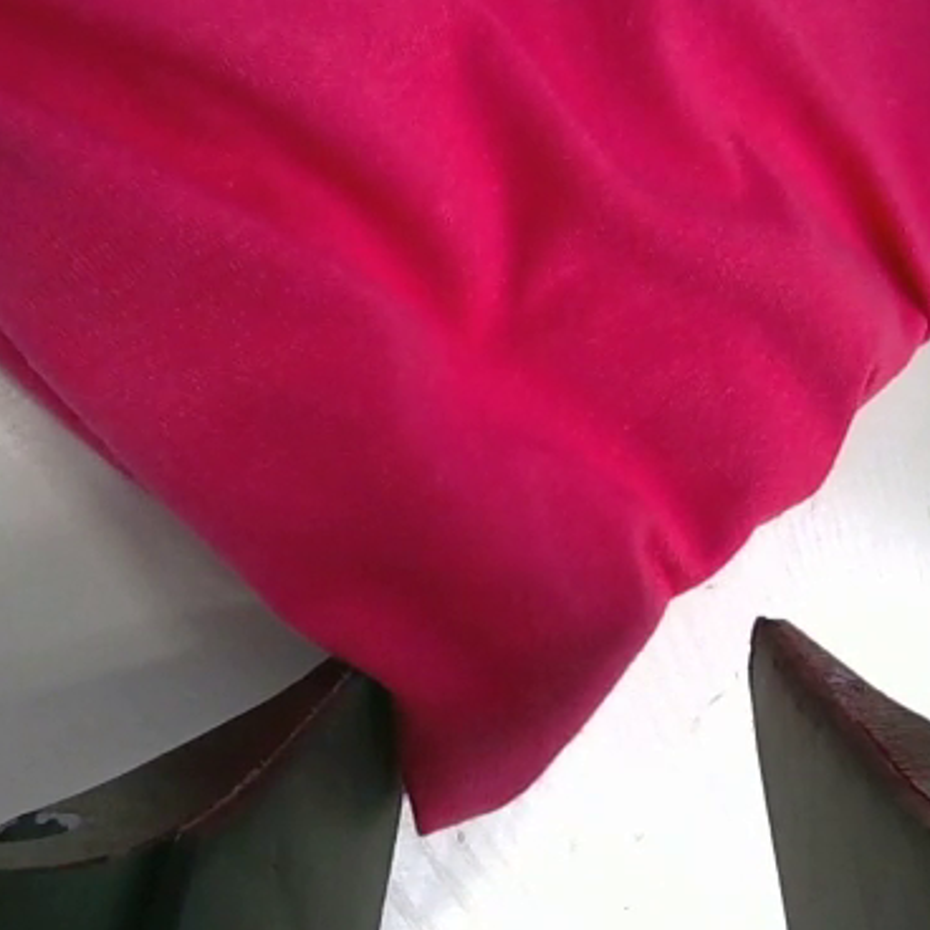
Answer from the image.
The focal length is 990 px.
Q: Where is the cloth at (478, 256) left-right relative to the gripper fingers, and how far?
A: left: 12 mm
Q: what depth is the cloth at
A: about 131 mm
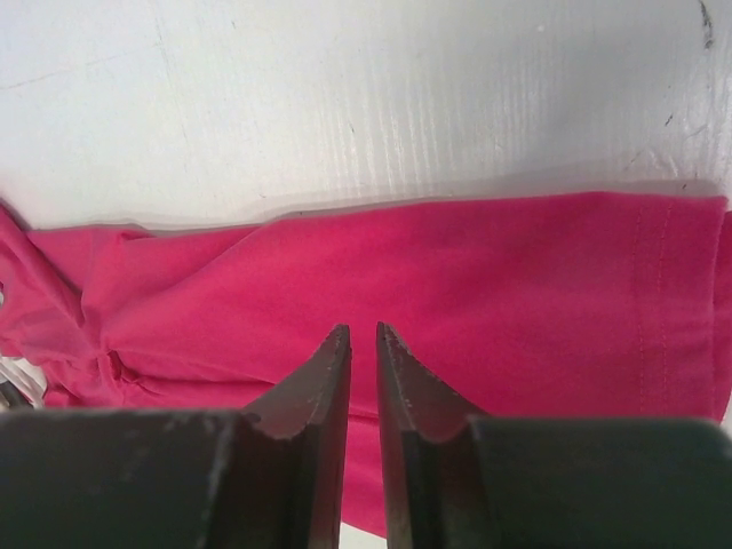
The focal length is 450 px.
Q: Where is the cloth at (570, 305) left-right relative to the gripper fingers, and how far?
A: right: 76 mm
Q: what depth is the cloth at (570, 305) at
A: about 164 mm
